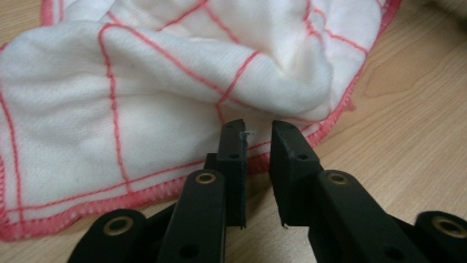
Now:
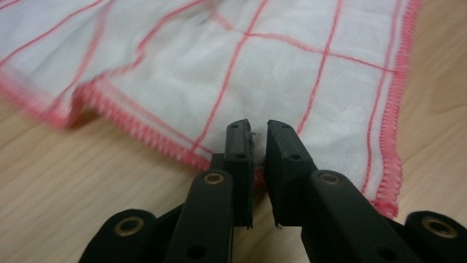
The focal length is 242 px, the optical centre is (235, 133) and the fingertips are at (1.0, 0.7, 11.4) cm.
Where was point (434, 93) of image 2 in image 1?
[368, 81]
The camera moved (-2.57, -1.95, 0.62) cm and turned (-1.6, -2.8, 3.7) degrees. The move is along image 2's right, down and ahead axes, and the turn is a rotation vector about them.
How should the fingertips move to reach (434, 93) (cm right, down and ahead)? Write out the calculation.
Same point in image 1: (368, 81)
Lens distortion: small
With the camera's turn undone = (368, 81) rotated by (1.6, 2.8, -3.7) degrees = (381, 63)
Shift in x = 381 - 434 = -53 px
Pixels from centre = 381 - 235 = 146 px
Depth = (focal length * move right - pixels from centre * move ahead) / shift = (242 * (-2.57) - 146 * 0.62) / (-53) = (-621.94 - 90.52) / (-53) = -712.46 / (-53) = 13.4 cm
Right of the camera ≈ 11.2 cm
Down from the camera ≈ -2.2 cm
Offset = (right, down, depth) - fingertips = (11.2, -2.2, 13.4) - (1.0, 0.7, 11.4) = (10.2, -2.9, 2.0) cm
Between the fingers? no
